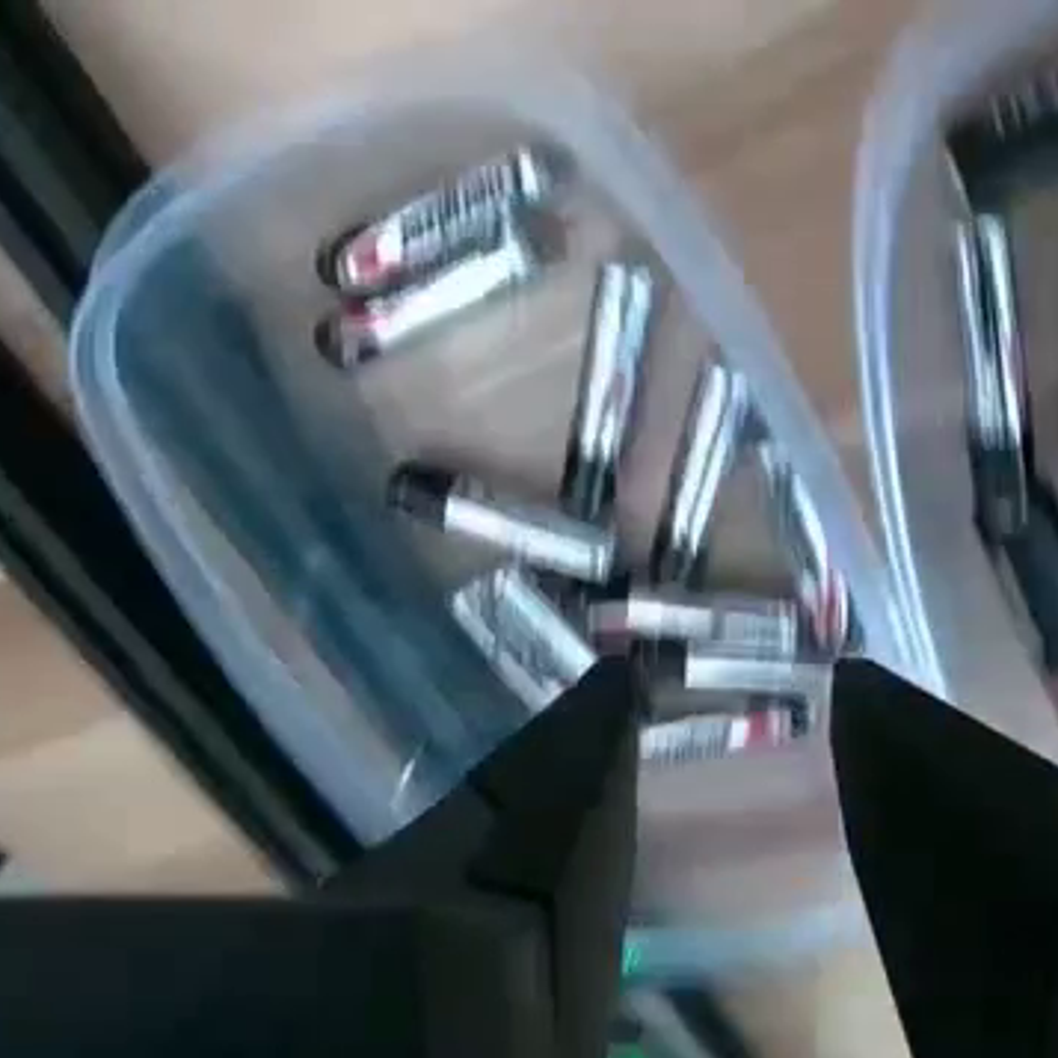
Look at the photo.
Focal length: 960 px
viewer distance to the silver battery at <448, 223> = 14.8 centimetres
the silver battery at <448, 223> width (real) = 1.1 centimetres
